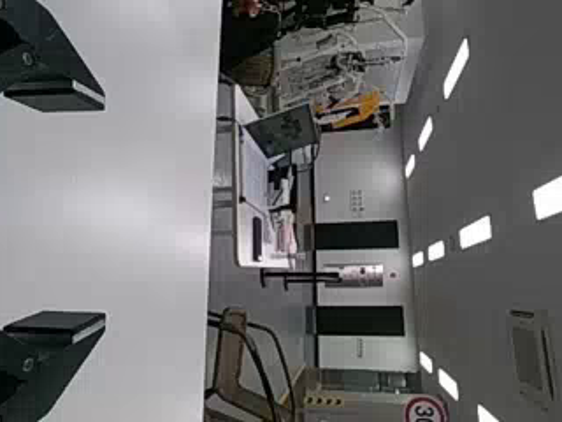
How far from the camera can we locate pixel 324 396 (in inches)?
292.07

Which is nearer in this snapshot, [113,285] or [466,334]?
[113,285]

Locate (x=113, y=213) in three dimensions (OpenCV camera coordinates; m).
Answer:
(-0.174, 0.003, 0.391)

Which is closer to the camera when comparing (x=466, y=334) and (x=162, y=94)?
(x=162, y=94)

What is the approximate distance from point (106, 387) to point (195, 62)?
478 mm

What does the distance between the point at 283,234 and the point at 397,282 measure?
745.2 centimetres

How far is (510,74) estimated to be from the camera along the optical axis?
12.648ft

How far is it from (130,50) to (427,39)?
24.773 feet

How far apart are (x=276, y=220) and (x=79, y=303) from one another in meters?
1.344

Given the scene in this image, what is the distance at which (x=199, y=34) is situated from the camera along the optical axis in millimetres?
629

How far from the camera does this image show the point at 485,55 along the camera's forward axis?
443.2 cm

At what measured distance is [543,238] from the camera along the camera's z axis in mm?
3336

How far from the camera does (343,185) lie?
28.328 feet

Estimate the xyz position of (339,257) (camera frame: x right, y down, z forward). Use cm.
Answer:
(132.2, 105.0, 866.5)

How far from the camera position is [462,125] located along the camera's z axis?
5356 millimetres

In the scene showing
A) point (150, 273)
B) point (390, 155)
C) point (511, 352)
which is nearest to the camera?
point (150, 273)

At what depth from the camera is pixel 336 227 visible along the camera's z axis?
866.0cm
